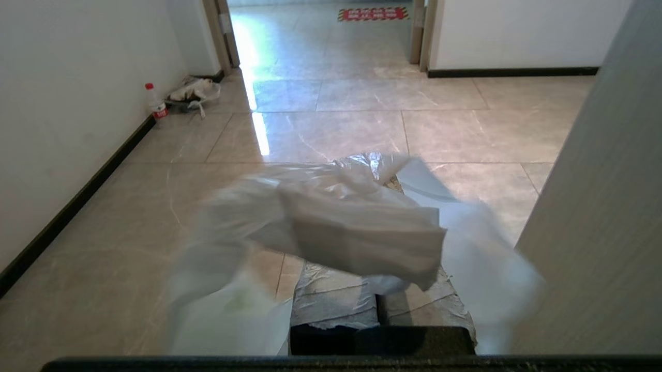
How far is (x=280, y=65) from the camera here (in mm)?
2116

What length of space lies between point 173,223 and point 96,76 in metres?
0.689

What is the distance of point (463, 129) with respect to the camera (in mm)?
1441

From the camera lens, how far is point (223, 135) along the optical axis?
150.6 cm

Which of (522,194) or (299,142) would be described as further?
(299,142)

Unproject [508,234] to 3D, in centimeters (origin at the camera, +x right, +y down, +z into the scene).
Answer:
(53.3, 13.6, 100.1)

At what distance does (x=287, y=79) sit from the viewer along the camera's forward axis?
76.37 inches

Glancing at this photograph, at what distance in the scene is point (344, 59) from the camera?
213.8cm

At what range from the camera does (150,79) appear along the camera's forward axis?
5.261ft

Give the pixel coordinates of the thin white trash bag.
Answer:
[332,227]

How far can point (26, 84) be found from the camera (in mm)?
1009

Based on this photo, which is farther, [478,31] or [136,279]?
[478,31]

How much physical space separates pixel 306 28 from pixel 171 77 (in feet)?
4.445

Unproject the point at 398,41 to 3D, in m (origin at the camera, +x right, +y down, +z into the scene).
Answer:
(0.467, -1.046, 2.341)

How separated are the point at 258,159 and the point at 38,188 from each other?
0.712 m

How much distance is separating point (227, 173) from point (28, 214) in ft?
2.007

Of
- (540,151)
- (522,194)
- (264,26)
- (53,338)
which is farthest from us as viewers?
(264,26)

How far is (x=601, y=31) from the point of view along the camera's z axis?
1654 millimetres
